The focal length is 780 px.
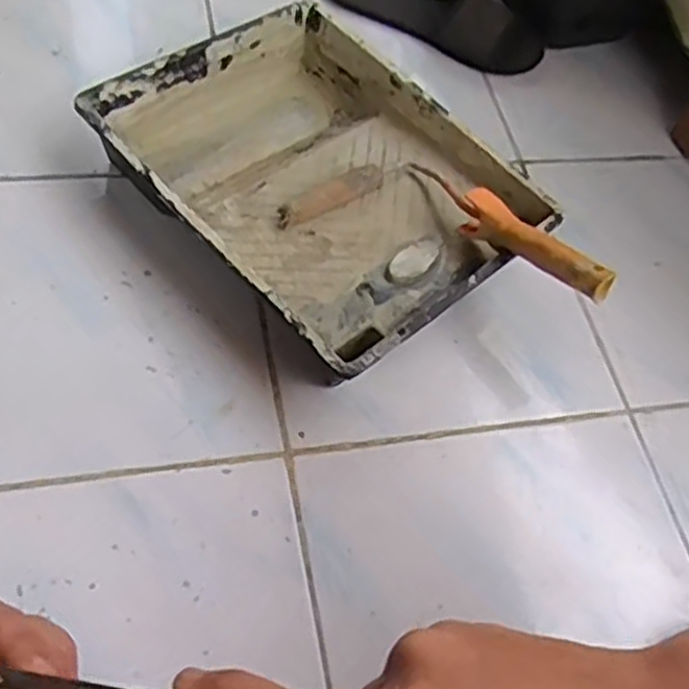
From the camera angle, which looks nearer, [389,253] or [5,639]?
[5,639]

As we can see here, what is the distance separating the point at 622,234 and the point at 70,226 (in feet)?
1.742

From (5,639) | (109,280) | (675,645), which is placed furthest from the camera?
(109,280)

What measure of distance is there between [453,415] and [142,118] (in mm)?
396

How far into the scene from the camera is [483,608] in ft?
1.882

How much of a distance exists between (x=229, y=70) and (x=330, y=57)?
0.111 metres

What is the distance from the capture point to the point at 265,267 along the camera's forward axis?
25.77 inches

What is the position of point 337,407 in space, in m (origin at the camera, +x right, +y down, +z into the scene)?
(-0.006, 0.051, 0.635)

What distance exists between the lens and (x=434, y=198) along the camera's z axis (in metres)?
0.733

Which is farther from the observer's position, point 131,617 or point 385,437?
point 385,437

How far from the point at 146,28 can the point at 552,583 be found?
70.9cm

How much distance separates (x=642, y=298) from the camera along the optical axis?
0.752 m

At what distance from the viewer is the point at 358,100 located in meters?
0.809

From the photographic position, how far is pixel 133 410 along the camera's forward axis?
2.002 ft

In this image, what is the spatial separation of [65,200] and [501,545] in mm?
480

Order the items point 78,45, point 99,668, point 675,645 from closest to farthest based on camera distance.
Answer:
1. point 675,645
2. point 99,668
3. point 78,45

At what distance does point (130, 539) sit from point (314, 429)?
0.525 ft

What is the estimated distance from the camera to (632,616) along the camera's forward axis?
1.908 feet

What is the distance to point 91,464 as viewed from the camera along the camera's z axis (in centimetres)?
58.2

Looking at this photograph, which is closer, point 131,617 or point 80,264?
point 131,617

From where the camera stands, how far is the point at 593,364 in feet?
2.304

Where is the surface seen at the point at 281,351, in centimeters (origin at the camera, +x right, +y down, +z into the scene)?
(-5.2, 0.6, 65.2)

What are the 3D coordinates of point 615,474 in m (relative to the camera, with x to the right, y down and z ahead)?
(0.223, 0.107, 0.645)
